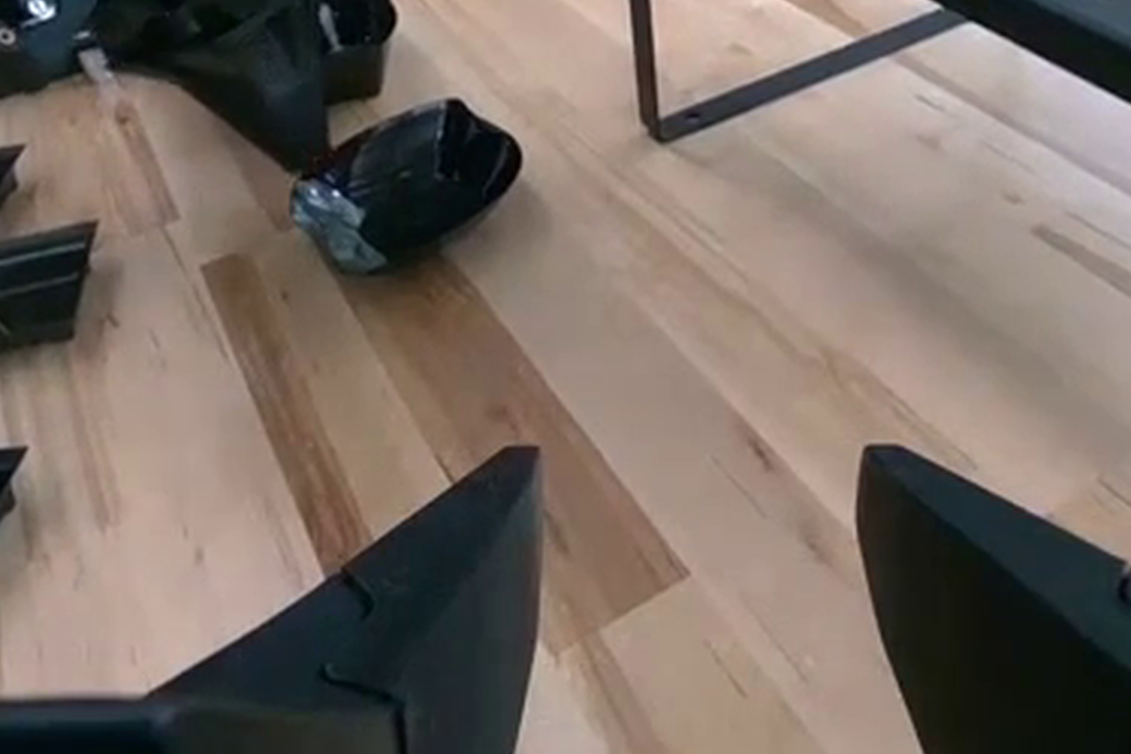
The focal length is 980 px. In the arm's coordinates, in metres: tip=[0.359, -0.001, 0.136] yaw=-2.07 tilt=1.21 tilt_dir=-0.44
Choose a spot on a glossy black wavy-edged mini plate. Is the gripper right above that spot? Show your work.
Glossy black wavy-edged mini plate: at (4, 297)
Spot straight below the gripper: below the image
Gap right in the image ≈ -0.278 m
Gap up in the image ≈ 0.222 m
Image right, in the arm's axes = (cos(yaw), sin(yaw)) = (cos(-2.07), sin(-2.07)) = (-0.479, -0.878)
Image up, in the arm's axes = (-sin(yaw), cos(yaw)) = (0.878, -0.479)
Move = gap right · image right + gap up · image up = -0.278 · (-0.479, -0.878) + 0.222 · (0.878, -0.479) = (0.328, 0.138) m
Goal = tip + move = (0.359, -0.001) + (0.328, 0.138) = (0.687, 0.137) m
Distance to move = √(0.328² + 0.138²) = 0.356 m
Lined up (within 0.02 m)? 0.356 ≥ 0.02, so no
